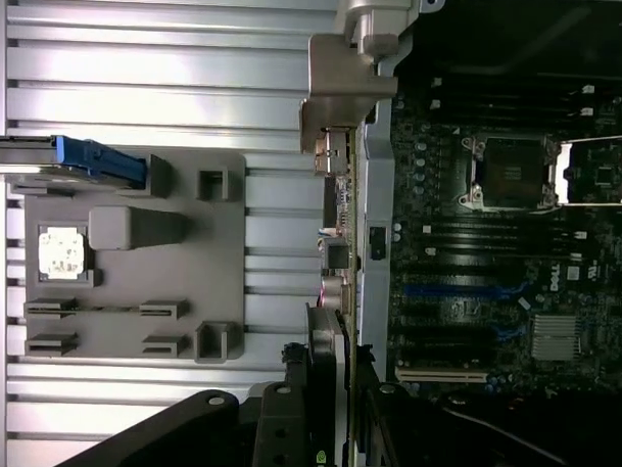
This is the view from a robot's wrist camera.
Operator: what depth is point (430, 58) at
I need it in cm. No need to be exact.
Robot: Roughly 36 centimeters.
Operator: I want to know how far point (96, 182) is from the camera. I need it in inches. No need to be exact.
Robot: Somewhere near 12 inches.
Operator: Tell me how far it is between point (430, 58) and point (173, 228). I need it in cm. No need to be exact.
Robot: About 28 centimeters, straight-line.
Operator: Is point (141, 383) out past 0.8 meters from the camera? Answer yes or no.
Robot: No.
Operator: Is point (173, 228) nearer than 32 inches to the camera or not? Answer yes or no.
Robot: Yes.
